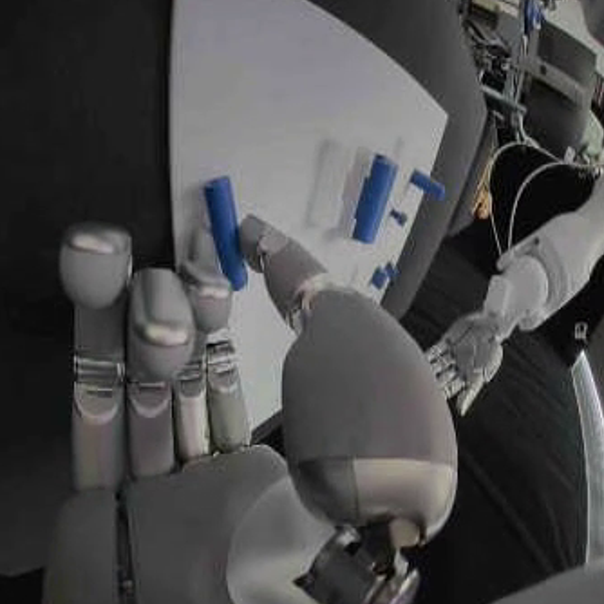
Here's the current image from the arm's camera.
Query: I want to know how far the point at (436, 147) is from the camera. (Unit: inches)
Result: Approx. 12.9 in.
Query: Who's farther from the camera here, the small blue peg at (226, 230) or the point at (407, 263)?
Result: The point at (407, 263).
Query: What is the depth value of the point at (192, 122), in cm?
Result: Approx. 9.6 cm.
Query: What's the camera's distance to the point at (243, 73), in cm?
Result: Approx. 10.1 cm.
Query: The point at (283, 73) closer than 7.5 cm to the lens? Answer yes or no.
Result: No.
